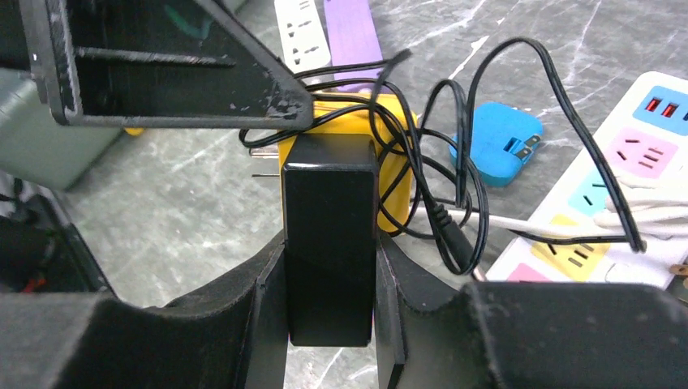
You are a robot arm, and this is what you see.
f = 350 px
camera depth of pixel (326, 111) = 14.5 centimetres.
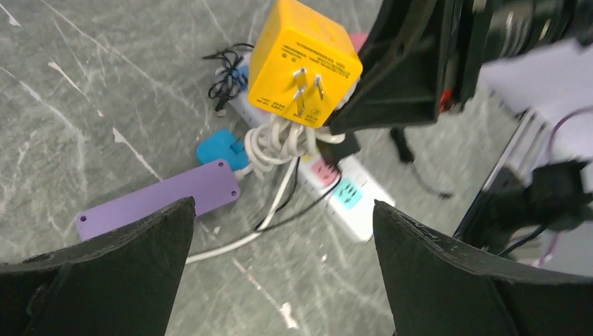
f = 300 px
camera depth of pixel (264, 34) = 20.2 centimetres.
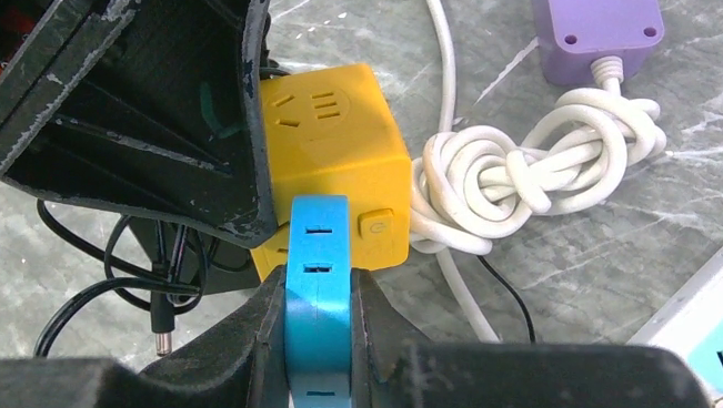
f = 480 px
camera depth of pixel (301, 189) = 15.4 centimetres.
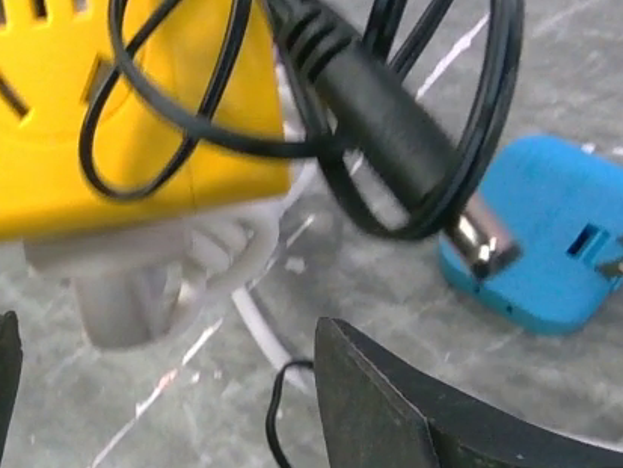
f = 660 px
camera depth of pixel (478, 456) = 7.2 centimetres.
